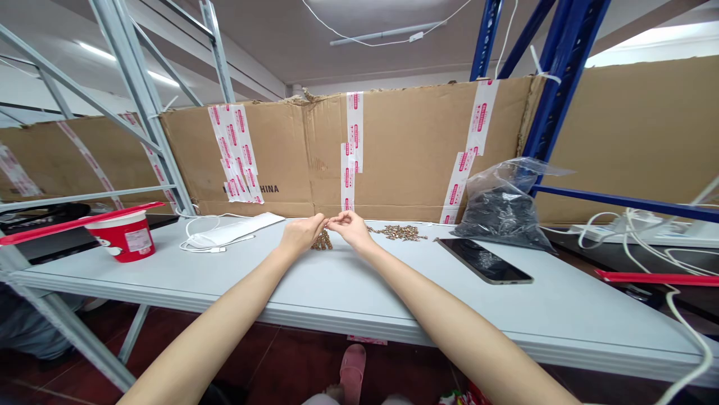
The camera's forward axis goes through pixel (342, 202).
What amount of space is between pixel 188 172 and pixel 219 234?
0.396 meters

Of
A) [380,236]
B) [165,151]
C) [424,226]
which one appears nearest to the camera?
[380,236]

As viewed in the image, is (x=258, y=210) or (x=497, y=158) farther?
(x=258, y=210)

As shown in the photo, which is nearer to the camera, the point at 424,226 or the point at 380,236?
the point at 380,236

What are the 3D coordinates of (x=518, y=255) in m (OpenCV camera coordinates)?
(0.366, 0.146, 0.364)

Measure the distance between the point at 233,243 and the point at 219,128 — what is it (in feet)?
1.573

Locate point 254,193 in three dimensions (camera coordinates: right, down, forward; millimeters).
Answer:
(-324, -44, 647)

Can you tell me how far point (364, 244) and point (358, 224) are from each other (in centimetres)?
5.3

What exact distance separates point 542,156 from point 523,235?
285mm

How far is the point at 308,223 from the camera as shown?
0.326 m

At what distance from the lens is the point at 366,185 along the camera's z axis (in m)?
0.565

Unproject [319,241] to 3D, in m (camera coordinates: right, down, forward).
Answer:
(-0.056, 0.130, 0.434)

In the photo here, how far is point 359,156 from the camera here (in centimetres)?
53.1

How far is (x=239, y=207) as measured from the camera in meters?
0.691

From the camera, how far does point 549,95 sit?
1.279ft

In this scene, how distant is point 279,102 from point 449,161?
1.765 ft

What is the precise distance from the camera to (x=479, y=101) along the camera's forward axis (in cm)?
43.2

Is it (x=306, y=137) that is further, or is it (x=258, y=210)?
(x=258, y=210)

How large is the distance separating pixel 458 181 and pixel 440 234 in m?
0.216

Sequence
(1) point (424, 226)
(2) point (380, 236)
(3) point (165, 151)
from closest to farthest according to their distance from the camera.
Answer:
(2) point (380, 236) < (1) point (424, 226) < (3) point (165, 151)

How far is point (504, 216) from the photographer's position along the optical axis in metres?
0.404

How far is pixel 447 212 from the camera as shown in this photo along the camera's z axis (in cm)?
55.9

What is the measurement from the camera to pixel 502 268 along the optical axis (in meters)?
0.469
